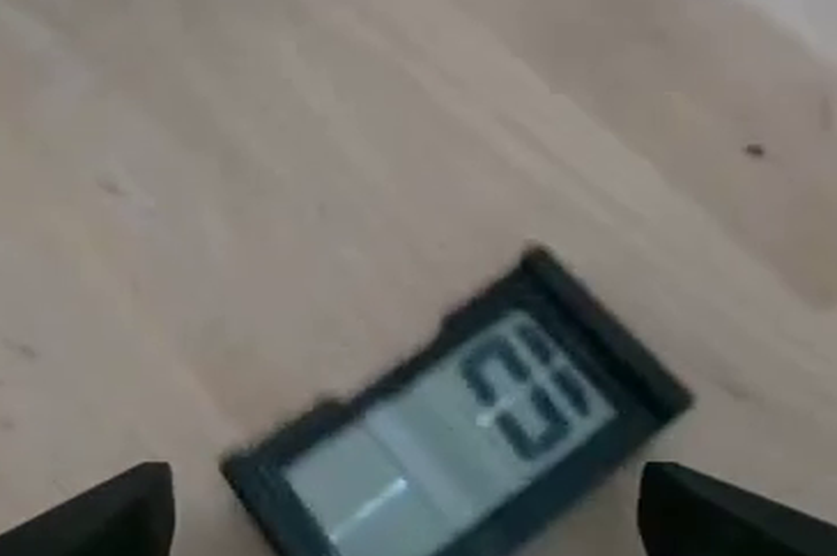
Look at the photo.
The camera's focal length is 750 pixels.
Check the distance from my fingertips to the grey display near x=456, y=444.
0.011 metres.
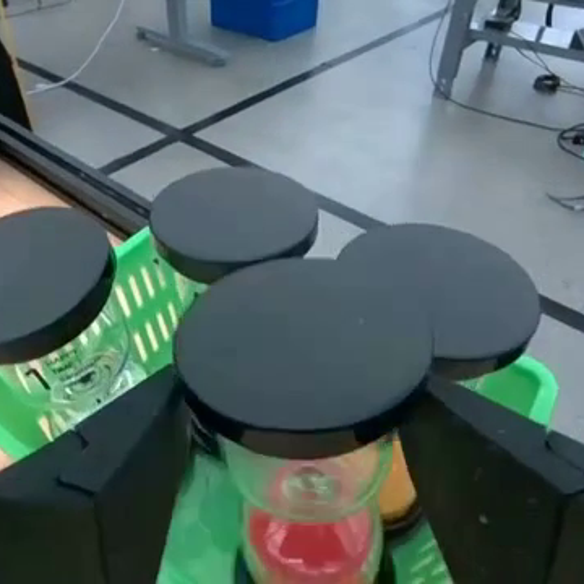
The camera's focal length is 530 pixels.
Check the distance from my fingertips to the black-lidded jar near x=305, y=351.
0.026 metres.
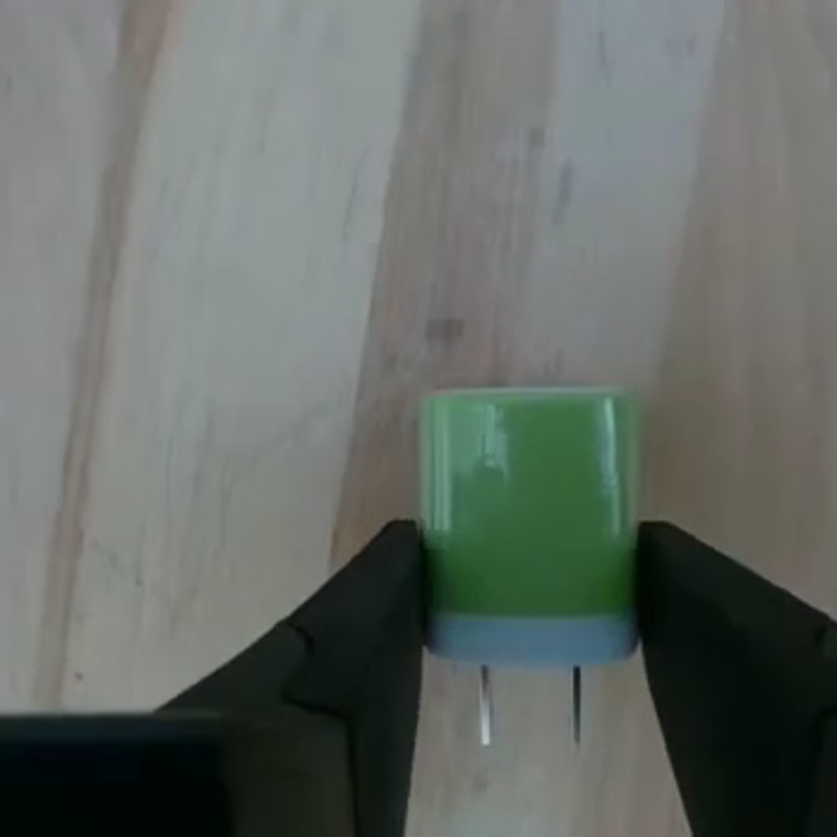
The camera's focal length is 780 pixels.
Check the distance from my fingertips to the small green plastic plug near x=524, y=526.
0.015 metres.
